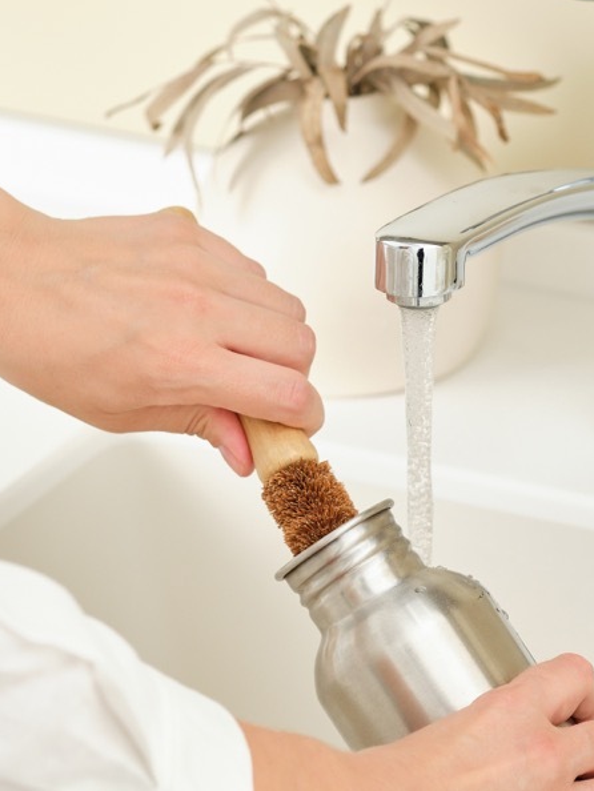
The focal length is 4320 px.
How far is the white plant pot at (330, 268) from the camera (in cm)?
186.4
